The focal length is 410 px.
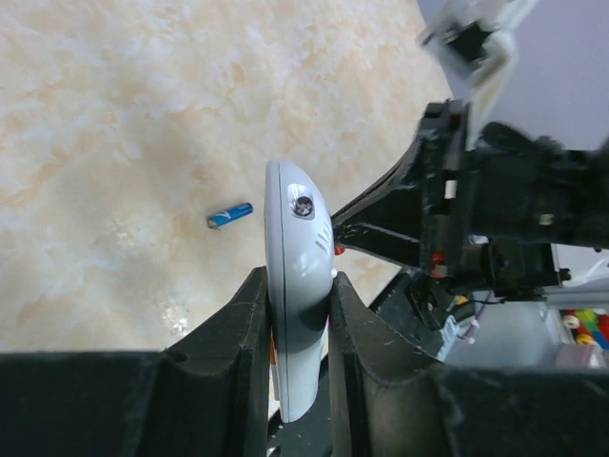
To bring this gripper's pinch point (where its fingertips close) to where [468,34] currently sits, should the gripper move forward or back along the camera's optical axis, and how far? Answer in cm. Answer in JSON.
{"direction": "forward", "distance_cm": 5.2}

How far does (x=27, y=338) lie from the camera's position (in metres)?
0.24

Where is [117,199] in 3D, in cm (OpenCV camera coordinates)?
(-13.3, -2.1, 29.0)

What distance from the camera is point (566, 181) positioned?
22.6 cm

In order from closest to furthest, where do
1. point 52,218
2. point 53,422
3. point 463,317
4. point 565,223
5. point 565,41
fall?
point 53,422 → point 565,223 → point 52,218 → point 463,317 → point 565,41

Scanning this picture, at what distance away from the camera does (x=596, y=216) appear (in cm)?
22.0

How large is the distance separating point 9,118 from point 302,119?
0.26 meters

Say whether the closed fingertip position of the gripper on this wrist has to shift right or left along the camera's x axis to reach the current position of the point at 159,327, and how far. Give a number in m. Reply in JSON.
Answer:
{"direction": "left", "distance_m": 0.104}

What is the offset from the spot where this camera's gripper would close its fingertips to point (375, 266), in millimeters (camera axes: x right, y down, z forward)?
(84, 24, 329)

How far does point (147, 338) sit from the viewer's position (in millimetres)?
289

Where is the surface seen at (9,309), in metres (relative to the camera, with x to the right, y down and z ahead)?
(-0.174, 0.048, 0.238)

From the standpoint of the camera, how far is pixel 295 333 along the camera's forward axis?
12.2 centimetres

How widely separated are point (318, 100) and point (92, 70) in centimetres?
23.6

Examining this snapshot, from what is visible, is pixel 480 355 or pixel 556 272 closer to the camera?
pixel 556 272

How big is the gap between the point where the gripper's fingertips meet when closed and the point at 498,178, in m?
0.15

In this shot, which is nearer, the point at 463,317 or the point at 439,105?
the point at 439,105

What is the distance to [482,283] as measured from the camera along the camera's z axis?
514mm

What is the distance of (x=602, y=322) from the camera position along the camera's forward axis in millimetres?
864

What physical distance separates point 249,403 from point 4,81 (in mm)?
278

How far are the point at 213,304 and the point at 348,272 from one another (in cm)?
16.7

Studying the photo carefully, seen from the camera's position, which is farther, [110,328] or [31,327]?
[110,328]

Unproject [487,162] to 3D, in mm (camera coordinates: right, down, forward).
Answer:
(103, -37, 233)

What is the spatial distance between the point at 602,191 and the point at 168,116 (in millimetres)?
294

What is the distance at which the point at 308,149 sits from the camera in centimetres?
43.2

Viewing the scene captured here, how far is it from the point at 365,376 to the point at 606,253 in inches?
18.04

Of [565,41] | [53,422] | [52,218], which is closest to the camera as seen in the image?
[53,422]

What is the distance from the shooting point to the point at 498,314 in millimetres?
669
